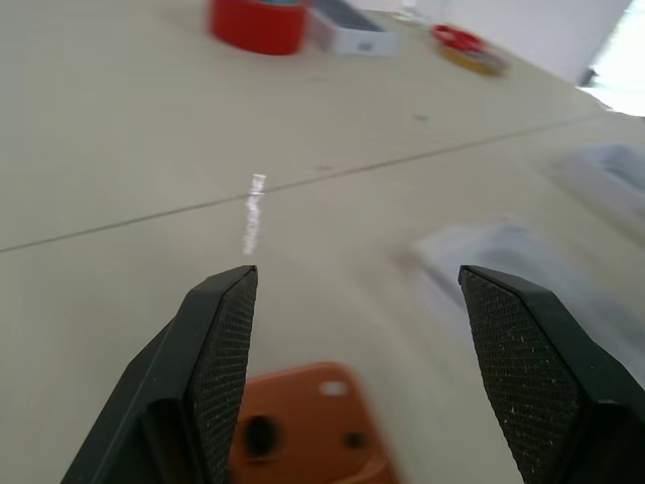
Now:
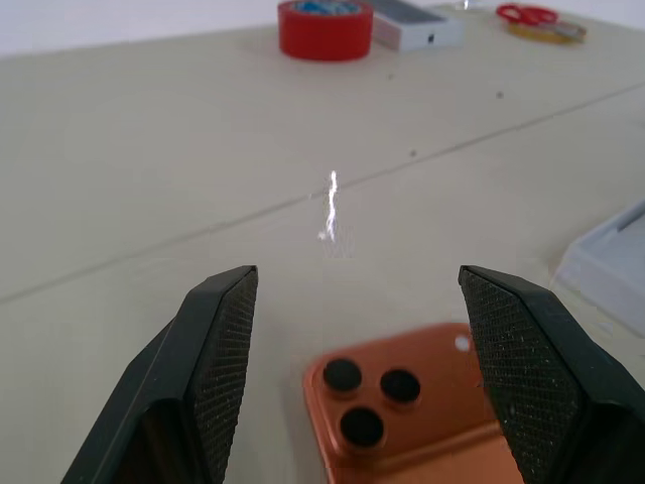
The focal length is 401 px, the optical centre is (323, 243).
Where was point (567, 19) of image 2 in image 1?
[494, 51]
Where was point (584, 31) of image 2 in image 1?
[507, 66]
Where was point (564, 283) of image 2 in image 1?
[444, 324]
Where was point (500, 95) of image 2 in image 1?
[423, 118]
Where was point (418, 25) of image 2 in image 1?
[354, 30]
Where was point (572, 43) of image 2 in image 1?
[496, 77]
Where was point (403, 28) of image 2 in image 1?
[339, 31]
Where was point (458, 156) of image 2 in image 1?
[369, 178]
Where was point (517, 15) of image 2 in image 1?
[449, 38]
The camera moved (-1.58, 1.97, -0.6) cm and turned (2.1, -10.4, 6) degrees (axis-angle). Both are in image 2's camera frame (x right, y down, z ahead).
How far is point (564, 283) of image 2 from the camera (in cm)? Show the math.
Same point in image 1: (444, 324)
Lens distortion: small
With the camera's turn undone = (444, 324) rotated by (-2.1, 10.4, -6) degrees = (540, 328)
Disparity in y = 328 - 283 = 45 px
Pixels from centre = 328 - 243 = 85 px
Depth = (focal length * move down - pixels from centre * move ahead) / disparity = (401 * 1.97 - 85 * (-0.6)) / 45 = (789.97 - (-51)) / 45 = 840.97 / 45 = 18.7 cm
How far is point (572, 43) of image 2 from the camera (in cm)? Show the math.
Same point in image 1: (496, 77)
Lens distortion: small
With the camera's turn undone = (496, 77) rotated by (-2.1, 10.4, -6) degrees = (567, 56)
Disparity in y = 56 - 43 = 13 px
Pixels from centre = 56 - 243 = -187 px
Depth = (focal length * move down - pixels from centre * move ahead) / disparity = (401 * 1.97 - (-187) * (-0.6)) / 13 = (789.97 - 112.2) / 13 = 677.77 / 13 = 52.1 cm
